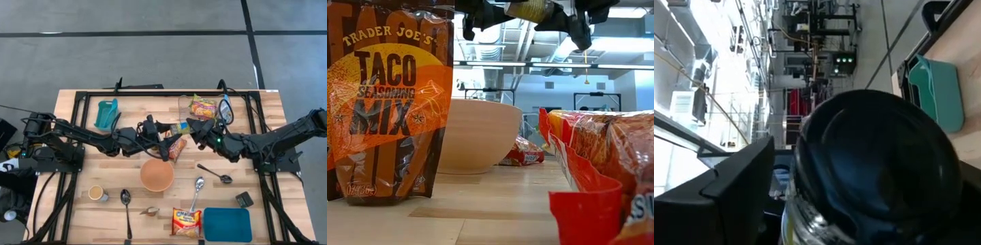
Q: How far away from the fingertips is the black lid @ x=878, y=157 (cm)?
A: Approximately 4.2cm
